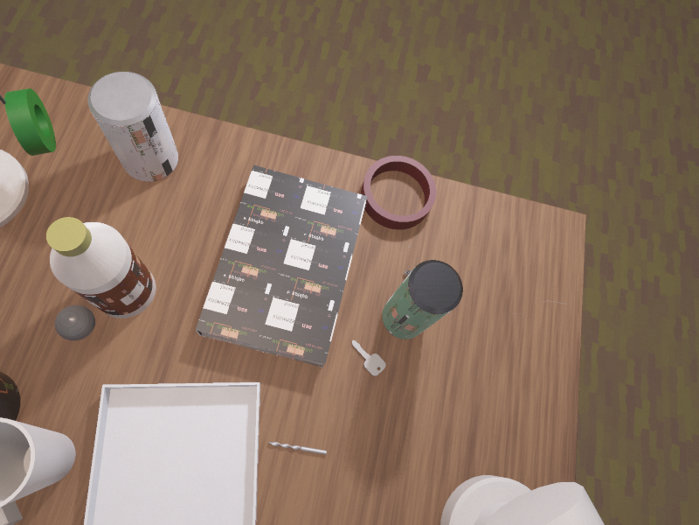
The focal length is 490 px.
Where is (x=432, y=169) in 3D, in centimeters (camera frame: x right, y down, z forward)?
(25.7, -28.7, 151.0)

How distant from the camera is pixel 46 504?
472 millimetres

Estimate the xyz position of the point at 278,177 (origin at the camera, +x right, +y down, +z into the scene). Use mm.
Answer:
(-85, -102, 588)

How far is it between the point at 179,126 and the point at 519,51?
4.836ft

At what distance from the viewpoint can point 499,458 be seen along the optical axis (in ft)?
1.78

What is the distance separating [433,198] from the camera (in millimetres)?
613

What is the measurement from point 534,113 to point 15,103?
154.0 cm

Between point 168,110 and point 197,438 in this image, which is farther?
point 168,110

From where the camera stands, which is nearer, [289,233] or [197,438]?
[197,438]

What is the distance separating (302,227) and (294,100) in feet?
3.51

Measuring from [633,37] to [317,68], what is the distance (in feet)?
3.94

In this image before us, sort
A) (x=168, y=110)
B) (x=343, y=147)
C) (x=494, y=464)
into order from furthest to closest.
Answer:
(x=343, y=147), (x=168, y=110), (x=494, y=464)

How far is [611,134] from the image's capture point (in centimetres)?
164.9

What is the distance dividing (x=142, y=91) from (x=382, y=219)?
29.7 centimetres

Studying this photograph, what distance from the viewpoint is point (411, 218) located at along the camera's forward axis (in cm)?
60.0

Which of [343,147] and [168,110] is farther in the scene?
[343,147]

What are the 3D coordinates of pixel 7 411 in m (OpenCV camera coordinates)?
(-0.328, 0.143, 0.469)

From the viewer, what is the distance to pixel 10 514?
0.45 m

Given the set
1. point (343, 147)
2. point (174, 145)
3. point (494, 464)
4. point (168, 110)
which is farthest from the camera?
point (343, 147)

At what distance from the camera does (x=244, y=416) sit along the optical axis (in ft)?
1.70

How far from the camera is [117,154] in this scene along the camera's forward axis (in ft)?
1.80

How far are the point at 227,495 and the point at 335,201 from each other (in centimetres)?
33.8

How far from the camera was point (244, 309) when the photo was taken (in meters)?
0.53
